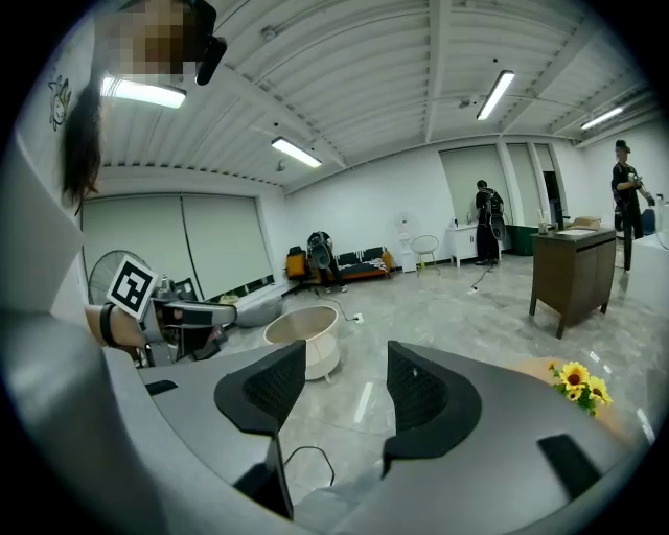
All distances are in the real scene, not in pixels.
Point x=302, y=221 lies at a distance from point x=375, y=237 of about 2.1 m.
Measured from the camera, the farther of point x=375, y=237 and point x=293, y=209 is point x=293, y=209.
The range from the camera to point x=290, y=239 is 4.2 m.
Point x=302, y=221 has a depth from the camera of 4.2 m.
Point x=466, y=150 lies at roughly 2.5 m from the camera.
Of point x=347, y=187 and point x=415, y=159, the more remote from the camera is point x=347, y=187.
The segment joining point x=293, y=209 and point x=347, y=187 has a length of 1.7 m.
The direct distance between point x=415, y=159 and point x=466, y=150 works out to 1.2 m.
